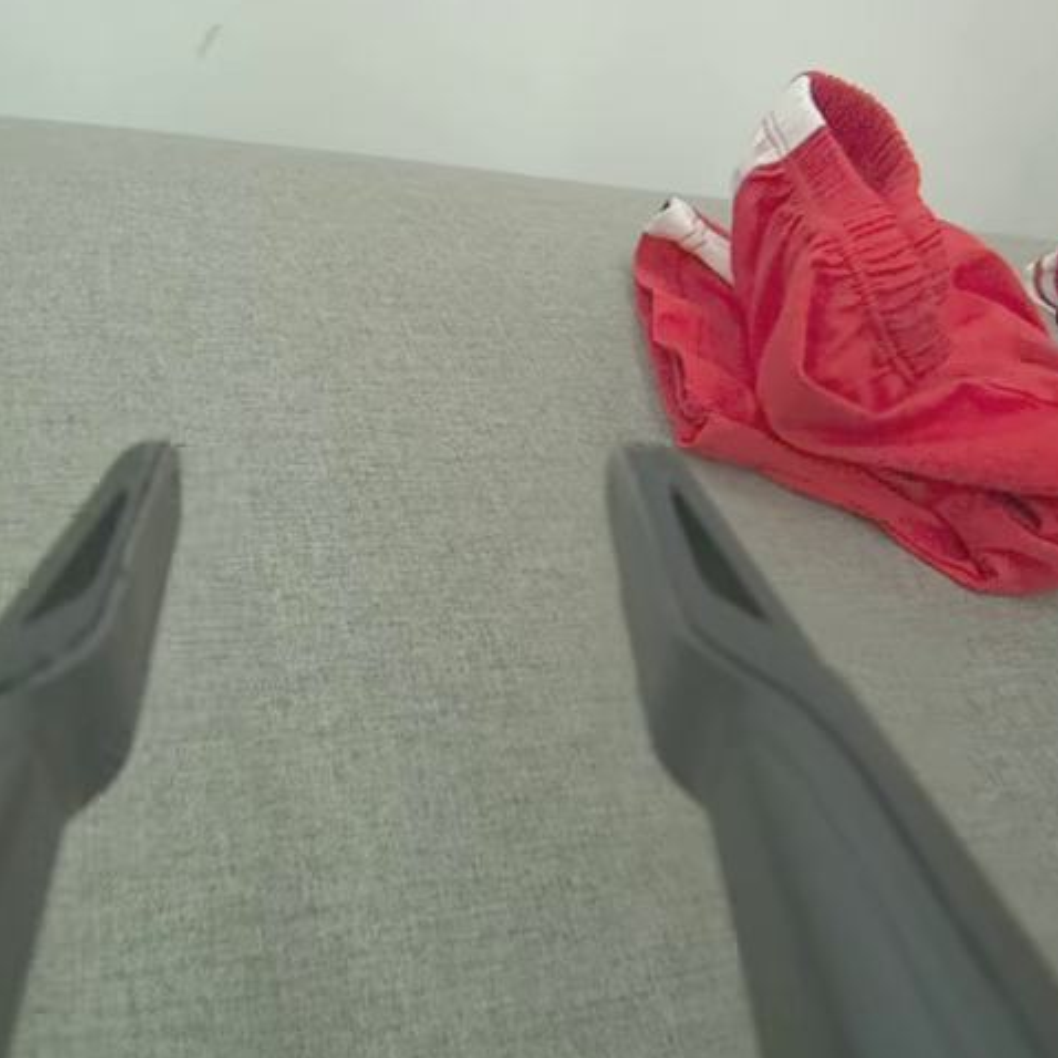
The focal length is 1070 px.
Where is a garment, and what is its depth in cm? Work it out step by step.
Pixel: (890, 375)
Endpoints: (733, 219), (1055, 588)
Span in pixels = sqrt((1055 - 733)**2 + (588 - 219)**2) = 490 px
Physical span ~ 13.6 cm
Distance = focal length * physical span / span in pixels = 1070 * 13.6 / 490 = 29.7 cm
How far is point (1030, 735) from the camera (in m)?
0.257
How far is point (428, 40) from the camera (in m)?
0.565
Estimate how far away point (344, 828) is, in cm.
19.7
